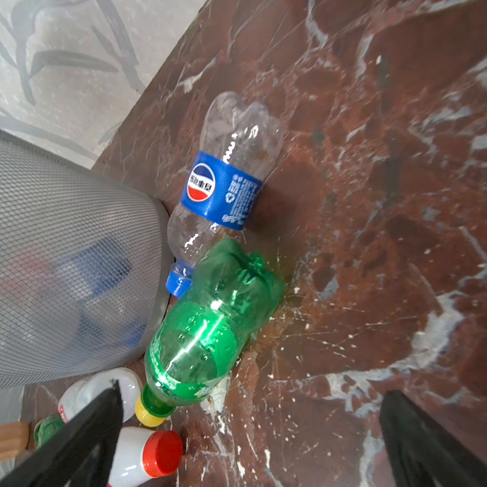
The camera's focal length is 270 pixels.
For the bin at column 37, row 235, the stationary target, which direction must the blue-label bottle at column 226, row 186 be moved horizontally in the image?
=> left
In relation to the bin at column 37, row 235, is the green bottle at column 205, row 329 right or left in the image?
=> right
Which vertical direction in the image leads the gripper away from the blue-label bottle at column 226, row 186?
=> down
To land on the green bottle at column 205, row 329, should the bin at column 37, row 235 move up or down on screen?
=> down
